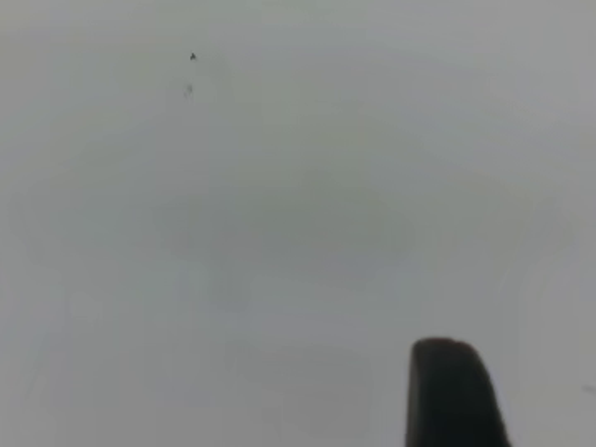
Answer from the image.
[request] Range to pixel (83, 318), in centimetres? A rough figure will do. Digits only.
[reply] 50
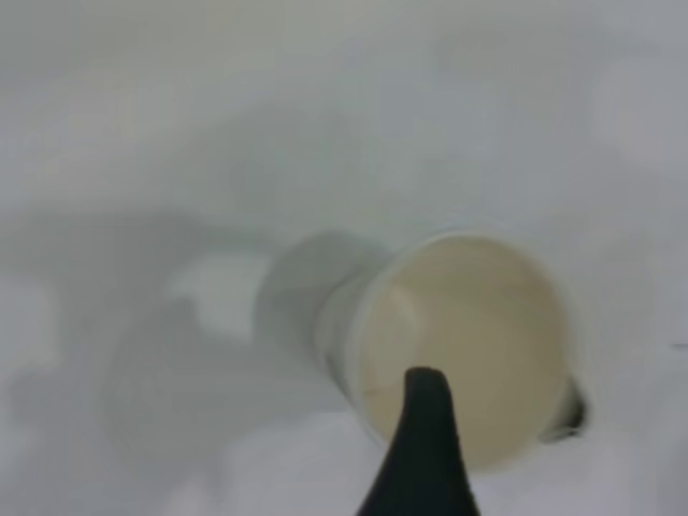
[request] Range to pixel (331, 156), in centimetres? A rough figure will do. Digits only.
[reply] 35
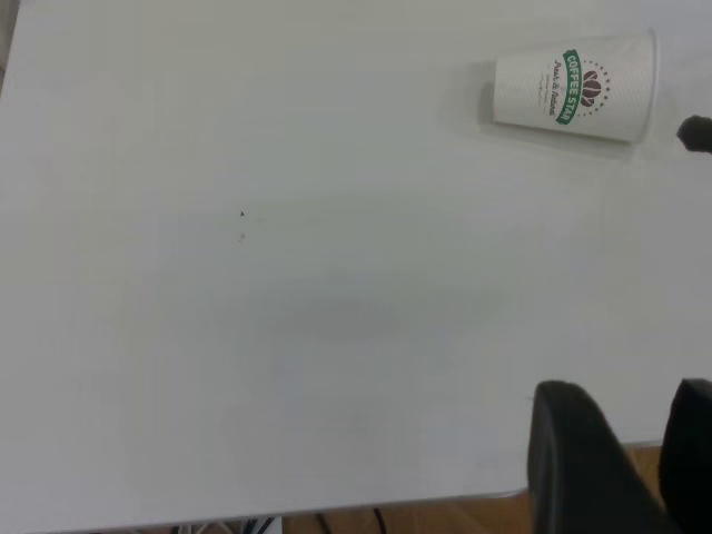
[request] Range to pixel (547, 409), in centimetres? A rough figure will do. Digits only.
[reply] 12
